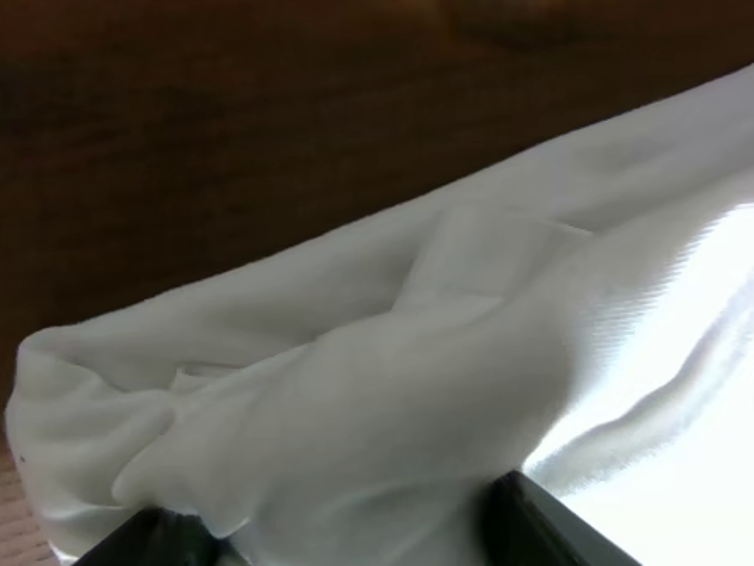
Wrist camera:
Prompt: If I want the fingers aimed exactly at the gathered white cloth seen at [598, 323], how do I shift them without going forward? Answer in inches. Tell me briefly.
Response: Adjust 1.6 inches right and 1.2 inches up.

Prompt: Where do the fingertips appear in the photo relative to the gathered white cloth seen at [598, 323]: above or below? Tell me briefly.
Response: In the photo, the fingertips are below the gathered white cloth seen at [598, 323].

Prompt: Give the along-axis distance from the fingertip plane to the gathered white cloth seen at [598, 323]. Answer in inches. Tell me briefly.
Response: 0.3 inches forward.

